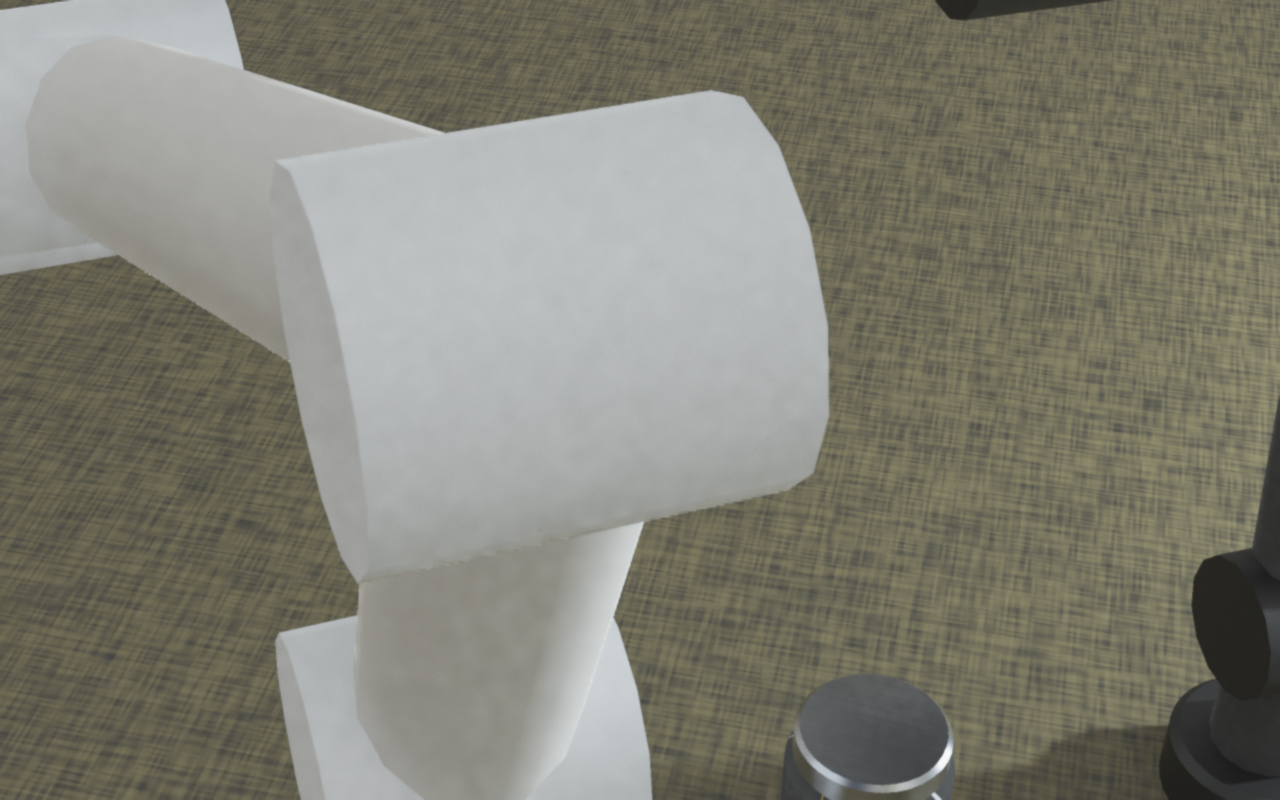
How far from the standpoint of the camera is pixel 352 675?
27.15 inches

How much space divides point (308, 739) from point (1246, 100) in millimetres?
981

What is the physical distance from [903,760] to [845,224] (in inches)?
22.09

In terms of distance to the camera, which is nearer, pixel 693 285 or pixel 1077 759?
pixel 693 285

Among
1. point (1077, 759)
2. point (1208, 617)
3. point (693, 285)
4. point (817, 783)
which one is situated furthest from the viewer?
point (1077, 759)

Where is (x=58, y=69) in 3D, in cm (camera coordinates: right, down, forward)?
(-20.9, -11.9, 76.2)

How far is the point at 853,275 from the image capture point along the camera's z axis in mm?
1283

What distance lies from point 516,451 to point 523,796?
10.24 inches

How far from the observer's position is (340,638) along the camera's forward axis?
70.4cm

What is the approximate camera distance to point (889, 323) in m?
1.245

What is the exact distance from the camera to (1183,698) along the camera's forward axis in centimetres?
96.9

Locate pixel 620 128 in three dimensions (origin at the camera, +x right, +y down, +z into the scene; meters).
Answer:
(-0.004, -0.062, 0.482)

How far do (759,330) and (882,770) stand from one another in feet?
1.295

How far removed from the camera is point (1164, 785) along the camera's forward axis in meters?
0.962

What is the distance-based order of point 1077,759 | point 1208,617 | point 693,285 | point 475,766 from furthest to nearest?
point 1077,759
point 1208,617
point 475,766
point 693,285

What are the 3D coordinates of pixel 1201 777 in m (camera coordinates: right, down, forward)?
(0.247, 0.166, 0.932)

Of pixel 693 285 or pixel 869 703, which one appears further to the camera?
pixel 869 703

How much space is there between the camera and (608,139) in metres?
0.478

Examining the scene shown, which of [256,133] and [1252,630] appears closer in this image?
[256,133]

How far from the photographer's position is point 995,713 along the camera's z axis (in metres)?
1.004

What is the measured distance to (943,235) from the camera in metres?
1.319

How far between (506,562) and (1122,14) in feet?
3.739

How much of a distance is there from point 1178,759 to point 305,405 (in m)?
0.555
